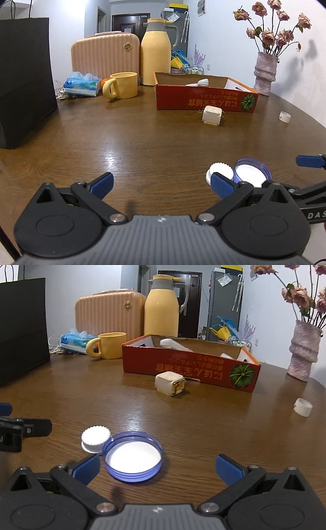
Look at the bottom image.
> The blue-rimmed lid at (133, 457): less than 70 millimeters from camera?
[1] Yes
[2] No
[2]
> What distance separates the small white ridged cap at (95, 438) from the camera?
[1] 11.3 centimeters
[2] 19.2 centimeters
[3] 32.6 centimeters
[2]
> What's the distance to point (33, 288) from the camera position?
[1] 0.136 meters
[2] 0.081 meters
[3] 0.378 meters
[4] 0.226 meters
[3]
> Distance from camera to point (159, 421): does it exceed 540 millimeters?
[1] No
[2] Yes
[1]
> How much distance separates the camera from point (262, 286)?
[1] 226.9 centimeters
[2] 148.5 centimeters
[2]
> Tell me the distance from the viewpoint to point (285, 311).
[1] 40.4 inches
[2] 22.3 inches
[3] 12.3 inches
[1]
